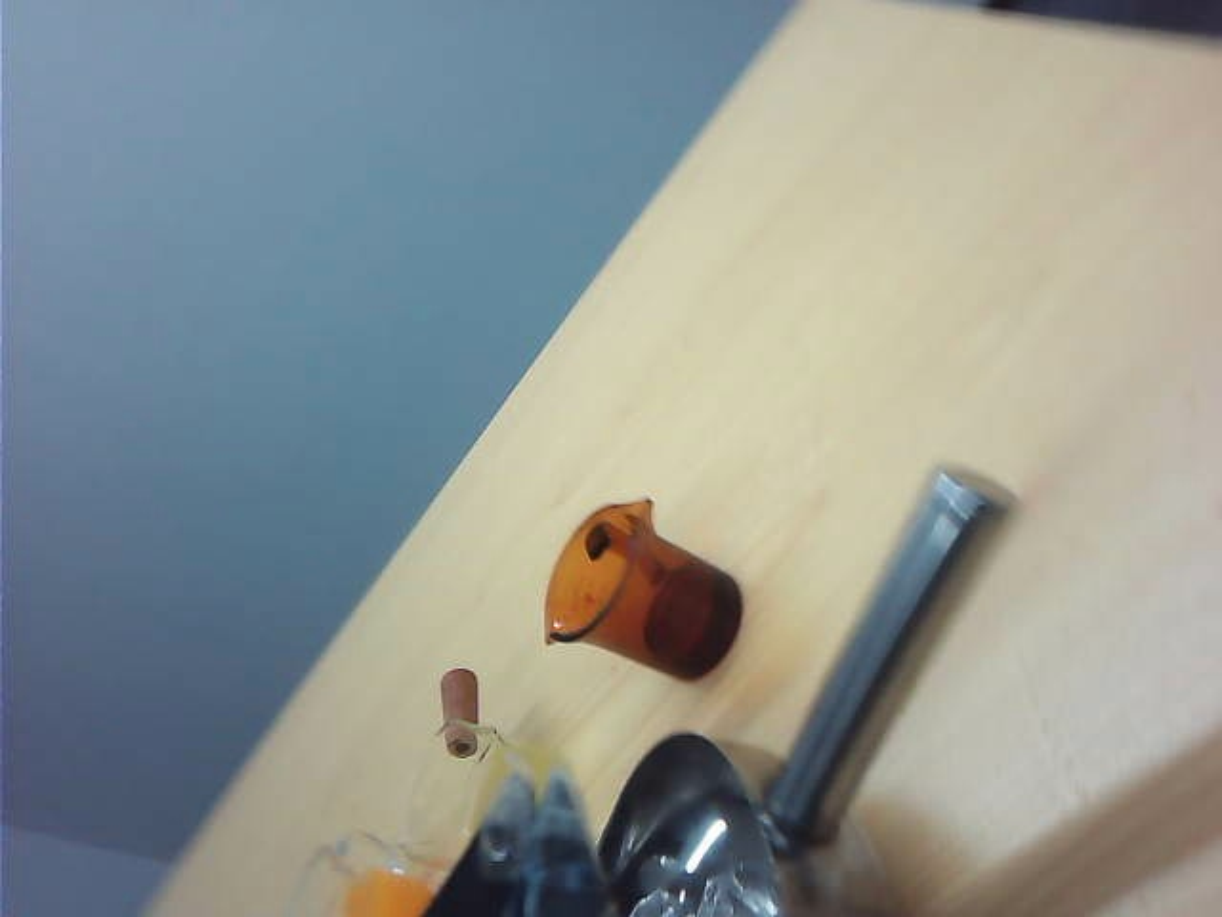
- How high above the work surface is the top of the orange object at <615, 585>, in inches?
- approx. 2.4 inches
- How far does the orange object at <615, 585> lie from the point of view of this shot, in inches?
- approx. 12.7 inches
